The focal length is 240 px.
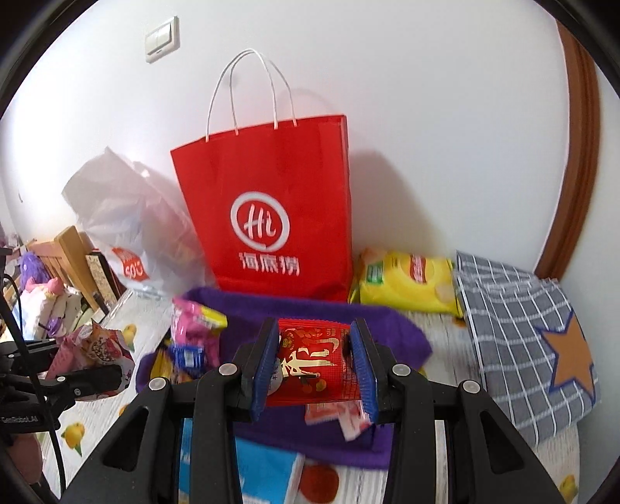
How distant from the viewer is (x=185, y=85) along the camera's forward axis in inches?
11.63

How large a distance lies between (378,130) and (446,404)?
0.36m

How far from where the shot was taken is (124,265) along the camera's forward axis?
1.176 feet

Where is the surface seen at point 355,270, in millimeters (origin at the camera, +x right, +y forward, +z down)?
(66, 387, 10)

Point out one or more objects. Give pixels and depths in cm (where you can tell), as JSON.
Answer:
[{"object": "blue box", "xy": [264, 477]}, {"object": "red paper bag", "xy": [271, 217], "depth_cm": 28.6}, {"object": "red snack packet", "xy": [310, 365], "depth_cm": 10.0}, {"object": "purple cloth", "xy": [310, 310], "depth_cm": 34.1}, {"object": "grey checked bag", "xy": [519, 322]}, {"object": "yellow chip bag", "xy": [407, 283], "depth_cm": 34.4}]

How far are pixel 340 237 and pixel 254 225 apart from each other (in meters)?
0.11

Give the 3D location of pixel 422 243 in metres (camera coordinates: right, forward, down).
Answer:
(0.199, 0.408, -0.038)

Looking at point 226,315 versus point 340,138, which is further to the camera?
point 226,315

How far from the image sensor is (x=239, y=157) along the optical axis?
0.797ft

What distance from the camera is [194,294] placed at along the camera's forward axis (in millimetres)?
371

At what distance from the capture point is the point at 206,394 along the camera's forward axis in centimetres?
6.2

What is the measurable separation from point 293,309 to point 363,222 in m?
0.19

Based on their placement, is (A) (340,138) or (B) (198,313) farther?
(B) (198,313)

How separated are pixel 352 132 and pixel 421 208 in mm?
172

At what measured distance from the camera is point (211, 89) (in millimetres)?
302

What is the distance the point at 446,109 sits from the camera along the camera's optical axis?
0.27 m

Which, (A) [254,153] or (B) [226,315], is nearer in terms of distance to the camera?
(A) [254,153]

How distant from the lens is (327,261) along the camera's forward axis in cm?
30.7
